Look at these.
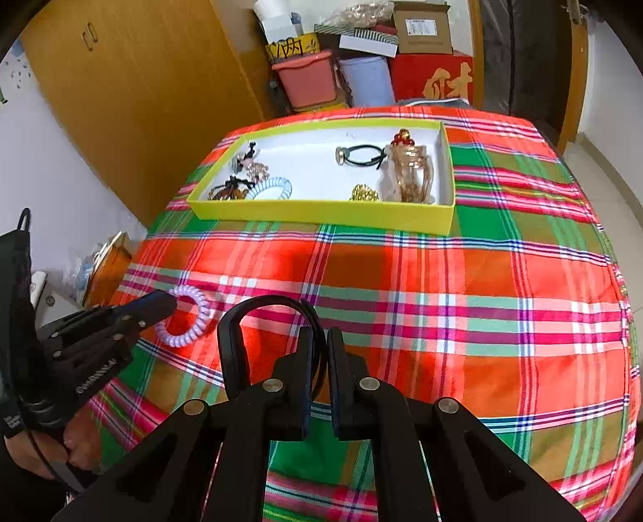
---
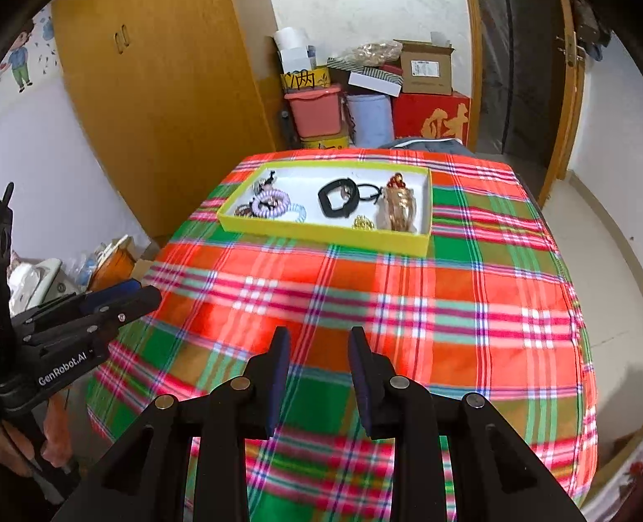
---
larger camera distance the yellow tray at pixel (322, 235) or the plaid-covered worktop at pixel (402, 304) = yellow tray
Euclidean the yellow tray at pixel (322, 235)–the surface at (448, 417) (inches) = 9.7
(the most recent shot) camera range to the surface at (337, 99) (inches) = 34.8
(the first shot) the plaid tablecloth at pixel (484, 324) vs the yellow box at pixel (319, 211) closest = plaid tablecloth
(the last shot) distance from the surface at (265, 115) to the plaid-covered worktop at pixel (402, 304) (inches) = 29.2
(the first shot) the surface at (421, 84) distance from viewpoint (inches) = 33.1
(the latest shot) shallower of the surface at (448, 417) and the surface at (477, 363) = surface at (448, 417)
